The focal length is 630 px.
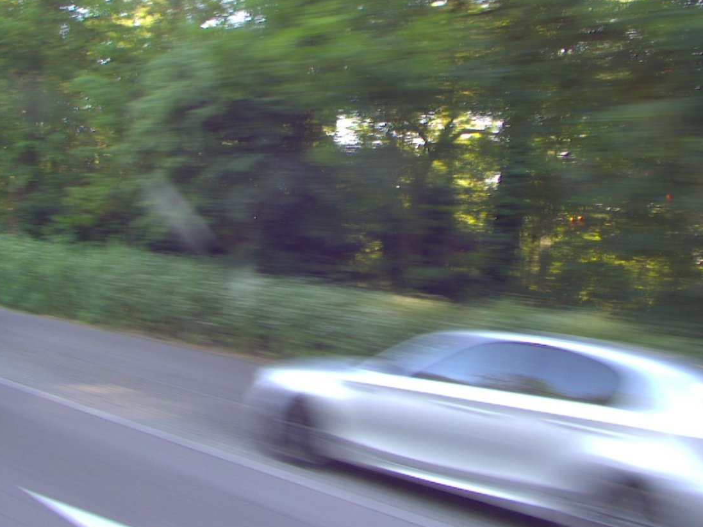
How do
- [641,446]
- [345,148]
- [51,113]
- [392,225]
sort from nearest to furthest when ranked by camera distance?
[641,446], [345,148], [392,225], [51,113]

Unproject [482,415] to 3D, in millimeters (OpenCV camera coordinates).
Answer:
(942, 1065, 4620)

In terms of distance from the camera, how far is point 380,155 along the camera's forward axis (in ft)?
31.5

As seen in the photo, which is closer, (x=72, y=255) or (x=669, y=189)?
(x=669, y=189)

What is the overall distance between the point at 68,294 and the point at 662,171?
11.7 metres

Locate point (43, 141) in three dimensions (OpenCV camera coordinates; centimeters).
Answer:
(-989, -374, 1992)

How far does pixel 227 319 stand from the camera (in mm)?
11802

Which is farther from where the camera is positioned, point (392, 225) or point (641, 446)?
point (392, 225)

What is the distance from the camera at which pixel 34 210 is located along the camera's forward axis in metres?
17.9

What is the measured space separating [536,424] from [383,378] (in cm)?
125

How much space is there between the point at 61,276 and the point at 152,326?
9.23 ft

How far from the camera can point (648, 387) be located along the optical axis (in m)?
4.27

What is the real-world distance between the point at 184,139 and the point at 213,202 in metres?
1.57

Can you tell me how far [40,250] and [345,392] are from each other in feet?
42.4

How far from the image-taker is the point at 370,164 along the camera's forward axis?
10.6m

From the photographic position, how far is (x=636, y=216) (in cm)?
920

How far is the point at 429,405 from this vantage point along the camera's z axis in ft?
16.0

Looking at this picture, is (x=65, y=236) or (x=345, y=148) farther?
(x=65, y=236)

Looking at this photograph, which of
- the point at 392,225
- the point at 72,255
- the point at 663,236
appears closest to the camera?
the point at 663,236

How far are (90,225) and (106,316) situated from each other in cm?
534

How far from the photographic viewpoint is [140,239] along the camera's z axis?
17576mm

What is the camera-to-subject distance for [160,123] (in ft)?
40.1

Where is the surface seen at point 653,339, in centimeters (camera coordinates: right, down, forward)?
(404, 98, 868)
